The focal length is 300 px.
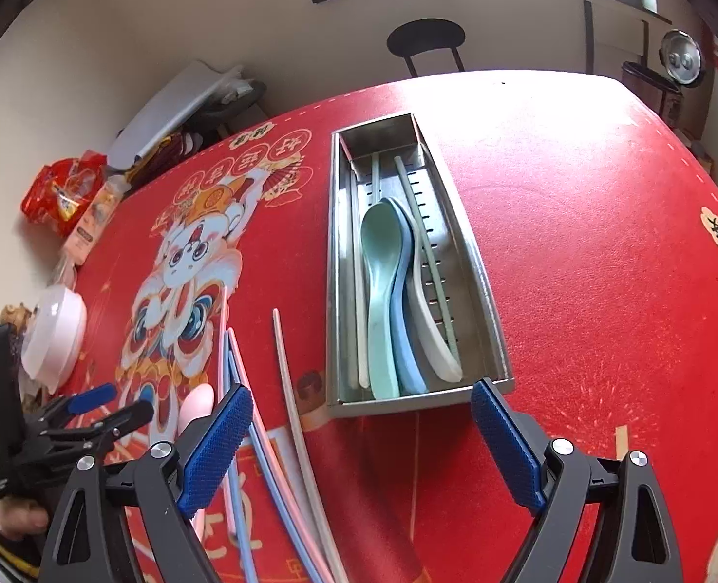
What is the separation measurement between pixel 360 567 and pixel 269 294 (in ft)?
0.74

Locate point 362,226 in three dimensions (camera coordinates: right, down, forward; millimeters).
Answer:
(3, -51, 233)

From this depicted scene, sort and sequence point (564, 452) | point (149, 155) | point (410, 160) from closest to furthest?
point (564, 452) < point (410, 160) < point (149, 155)

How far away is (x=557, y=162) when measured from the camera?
232 millimetres

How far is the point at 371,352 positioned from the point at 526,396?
0.329 feet

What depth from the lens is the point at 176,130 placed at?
2.444 feet

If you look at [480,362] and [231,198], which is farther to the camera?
[231,198]

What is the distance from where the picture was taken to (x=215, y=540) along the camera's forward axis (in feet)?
0.51

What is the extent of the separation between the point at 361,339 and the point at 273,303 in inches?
3.74

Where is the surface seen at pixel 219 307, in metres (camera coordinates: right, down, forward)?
(-0.137, 0.014, 0.273)

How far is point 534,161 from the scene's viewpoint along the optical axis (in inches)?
9.48

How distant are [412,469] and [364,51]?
1.23 metres

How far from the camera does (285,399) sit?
0.20 m

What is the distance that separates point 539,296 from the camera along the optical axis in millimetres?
180

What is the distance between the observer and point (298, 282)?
25.4 cm

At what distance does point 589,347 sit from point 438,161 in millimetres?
176

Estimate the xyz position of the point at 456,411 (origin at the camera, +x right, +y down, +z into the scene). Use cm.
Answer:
(5.8, 7.1, 16.3)

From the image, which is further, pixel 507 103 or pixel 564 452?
pixel 507 103

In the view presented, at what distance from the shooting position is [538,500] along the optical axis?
0.05 meters

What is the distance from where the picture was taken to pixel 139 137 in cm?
70.4

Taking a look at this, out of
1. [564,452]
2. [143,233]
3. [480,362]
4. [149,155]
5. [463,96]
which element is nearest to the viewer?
[564,452]

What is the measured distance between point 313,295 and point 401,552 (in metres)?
0.20

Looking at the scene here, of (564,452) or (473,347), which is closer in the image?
(564,452)
